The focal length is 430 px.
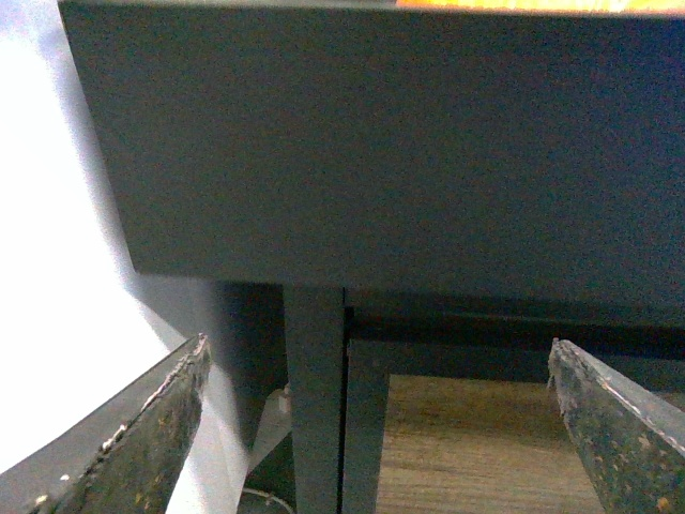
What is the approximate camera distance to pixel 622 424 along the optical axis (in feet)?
0.254

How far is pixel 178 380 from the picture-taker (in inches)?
3.26

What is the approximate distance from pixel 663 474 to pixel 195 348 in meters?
0.088

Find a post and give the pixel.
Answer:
[316, 407]

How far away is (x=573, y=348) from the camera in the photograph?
93 millimetres

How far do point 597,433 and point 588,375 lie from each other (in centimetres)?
1.1

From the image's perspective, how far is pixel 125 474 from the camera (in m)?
0.069

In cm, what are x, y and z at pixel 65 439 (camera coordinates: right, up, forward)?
(-4.3, -2.8, 6.6)

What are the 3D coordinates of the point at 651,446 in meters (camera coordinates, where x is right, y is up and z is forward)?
(0.052, -0.031, 0.072)

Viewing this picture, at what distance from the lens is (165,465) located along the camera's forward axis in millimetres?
81

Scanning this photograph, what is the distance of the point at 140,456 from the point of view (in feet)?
0.237

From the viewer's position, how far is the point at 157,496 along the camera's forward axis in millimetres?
79

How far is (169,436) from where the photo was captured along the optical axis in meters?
0.081
